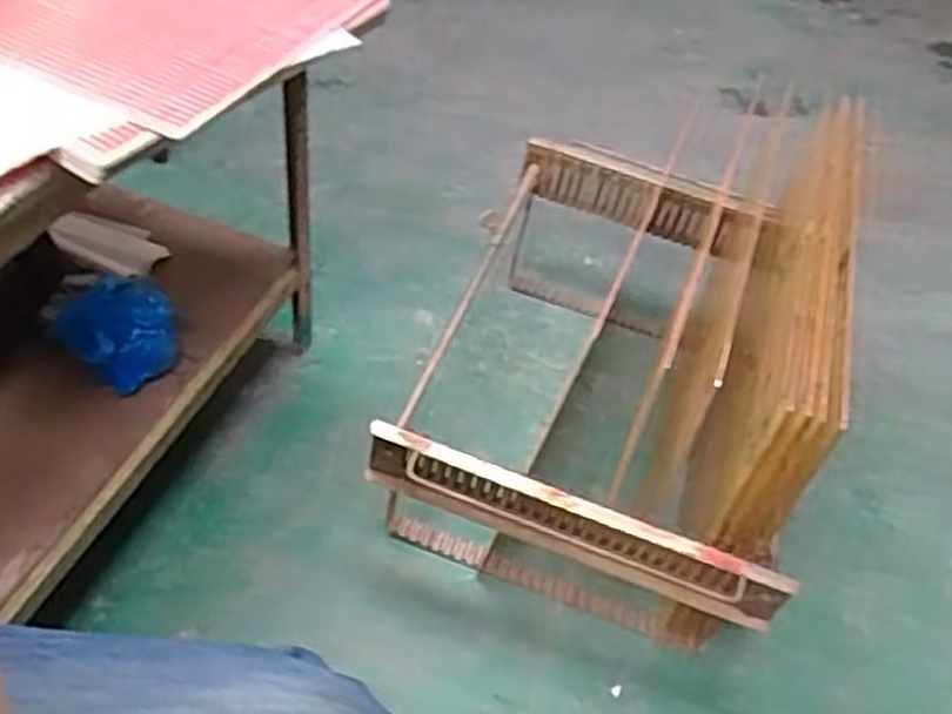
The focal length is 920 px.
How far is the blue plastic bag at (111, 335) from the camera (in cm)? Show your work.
Endpoints: (69, 291), (165, 372)
True span ≈ 12.5 cm
Span in the image = √((165 − 69)² + (372 − 291)²) = 126 px
Depth = focal length × true span ÷ span in the image = 920 × 12.5 ÷ 126 = 91.3 cm
